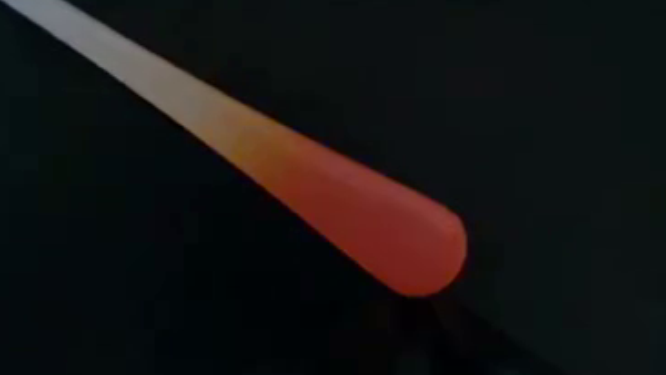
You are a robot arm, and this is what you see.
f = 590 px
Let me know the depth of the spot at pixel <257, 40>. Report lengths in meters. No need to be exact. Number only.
0.10
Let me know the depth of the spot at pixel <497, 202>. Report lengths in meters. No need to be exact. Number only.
0.11
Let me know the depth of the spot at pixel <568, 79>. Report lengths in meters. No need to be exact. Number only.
0.11
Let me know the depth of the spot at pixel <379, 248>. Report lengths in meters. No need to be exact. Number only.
0.11
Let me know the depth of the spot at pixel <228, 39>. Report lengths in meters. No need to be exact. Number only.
0.10
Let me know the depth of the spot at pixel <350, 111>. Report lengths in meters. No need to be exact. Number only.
0.11
